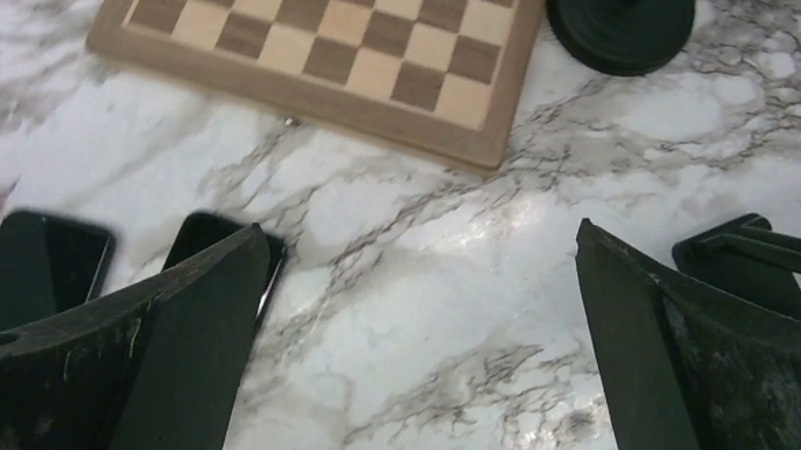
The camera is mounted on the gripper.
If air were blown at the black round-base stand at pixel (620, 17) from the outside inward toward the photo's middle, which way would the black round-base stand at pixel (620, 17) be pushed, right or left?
left

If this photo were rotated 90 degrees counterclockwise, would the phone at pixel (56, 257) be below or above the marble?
below

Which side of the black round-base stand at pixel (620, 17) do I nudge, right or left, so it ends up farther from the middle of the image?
left

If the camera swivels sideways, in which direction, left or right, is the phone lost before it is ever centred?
right

